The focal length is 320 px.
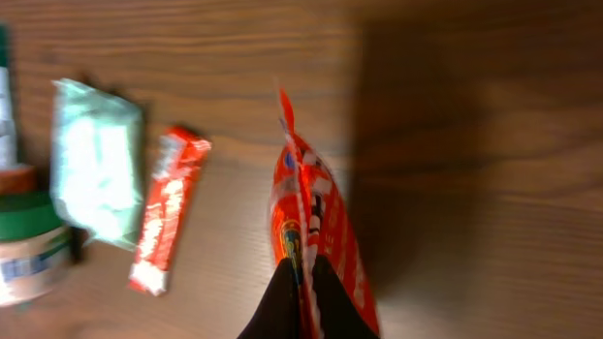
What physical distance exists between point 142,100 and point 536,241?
10.88 inches

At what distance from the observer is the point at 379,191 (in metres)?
0.192

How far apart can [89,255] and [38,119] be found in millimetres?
139

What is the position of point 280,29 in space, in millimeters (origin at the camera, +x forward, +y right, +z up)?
(194, -13, 87)

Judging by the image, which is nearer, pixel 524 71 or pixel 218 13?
pixel 524 71

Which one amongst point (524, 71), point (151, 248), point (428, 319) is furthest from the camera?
point (151, 248)

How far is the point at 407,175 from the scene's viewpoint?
18.4 cm

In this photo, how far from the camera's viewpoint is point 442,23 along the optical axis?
16.3cm

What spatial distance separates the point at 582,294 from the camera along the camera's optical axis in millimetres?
165

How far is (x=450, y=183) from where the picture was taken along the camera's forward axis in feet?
0.580

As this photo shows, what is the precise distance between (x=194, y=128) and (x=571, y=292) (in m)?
0.249

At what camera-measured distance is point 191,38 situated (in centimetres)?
21.7

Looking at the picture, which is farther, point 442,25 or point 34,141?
point 34,141

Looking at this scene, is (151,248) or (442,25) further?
(151,248)

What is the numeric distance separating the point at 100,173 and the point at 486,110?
0.898ft

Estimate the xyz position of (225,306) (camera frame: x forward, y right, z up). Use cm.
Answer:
(25.5, -6.2, -11.2)

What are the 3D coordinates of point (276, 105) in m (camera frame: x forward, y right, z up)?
(0.204, -0.016, 0.042)

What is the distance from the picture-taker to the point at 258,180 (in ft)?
0.723

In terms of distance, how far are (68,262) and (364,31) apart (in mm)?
334

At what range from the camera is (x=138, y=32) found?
0.762ft

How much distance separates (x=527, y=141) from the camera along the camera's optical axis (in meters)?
0.160

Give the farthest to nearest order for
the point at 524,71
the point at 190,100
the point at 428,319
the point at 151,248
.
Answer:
the point at 151,248
the point at 190,100
the point at 428,319
the point at 524,71

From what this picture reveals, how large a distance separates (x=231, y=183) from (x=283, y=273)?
15.6 centimetres
